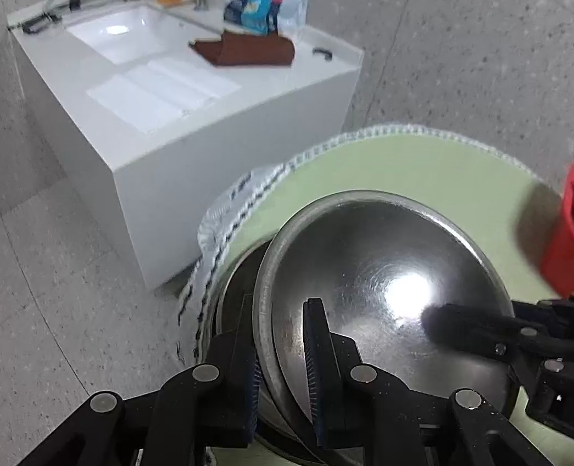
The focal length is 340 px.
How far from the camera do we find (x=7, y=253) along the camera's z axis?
981 millimetres

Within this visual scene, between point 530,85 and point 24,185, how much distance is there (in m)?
1.633

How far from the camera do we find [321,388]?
0.254ft

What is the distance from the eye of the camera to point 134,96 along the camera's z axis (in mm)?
614

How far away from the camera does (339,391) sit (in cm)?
7.6

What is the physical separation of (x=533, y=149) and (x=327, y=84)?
0.468 m

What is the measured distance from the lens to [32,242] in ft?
3.403

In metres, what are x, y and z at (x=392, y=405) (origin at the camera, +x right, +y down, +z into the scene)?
(0.023, 0.038, 0.066)

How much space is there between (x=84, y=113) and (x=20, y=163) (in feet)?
2.530

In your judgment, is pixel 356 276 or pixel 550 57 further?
pixel 550 57

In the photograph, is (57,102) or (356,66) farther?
(356,66)

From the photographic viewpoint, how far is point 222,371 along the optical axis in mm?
79

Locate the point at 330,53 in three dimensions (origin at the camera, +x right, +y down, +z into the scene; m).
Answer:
(0.111, -0.438, 0.753)

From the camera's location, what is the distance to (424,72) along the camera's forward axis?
2.048 ft

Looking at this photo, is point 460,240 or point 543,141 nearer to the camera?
point 460,240

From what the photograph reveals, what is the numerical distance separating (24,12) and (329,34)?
963 millimetres

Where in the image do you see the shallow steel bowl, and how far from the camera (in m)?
[383, 286], 0.166 m

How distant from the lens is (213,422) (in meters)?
0.067
